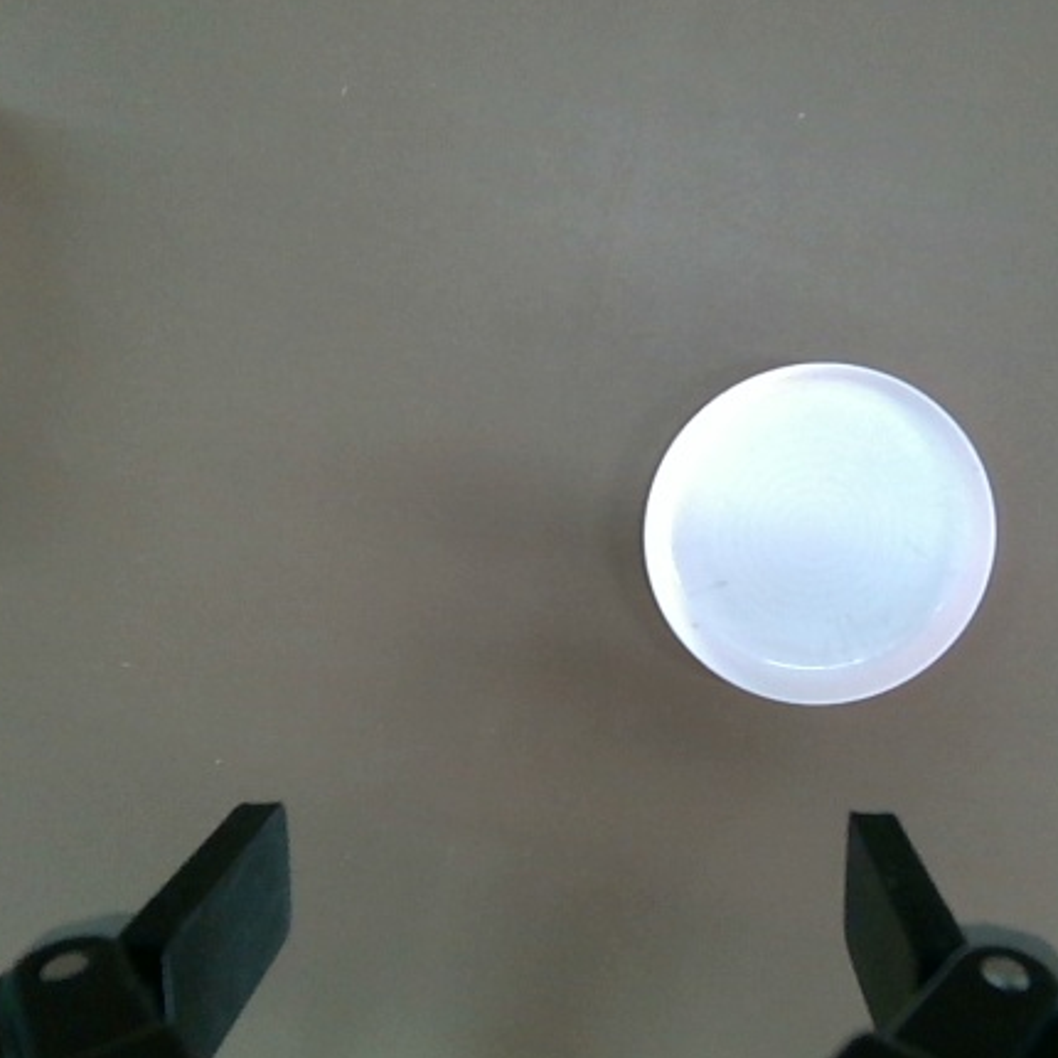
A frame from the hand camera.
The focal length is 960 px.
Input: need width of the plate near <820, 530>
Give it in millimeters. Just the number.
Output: 187
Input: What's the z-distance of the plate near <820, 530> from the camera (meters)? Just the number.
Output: 0.522
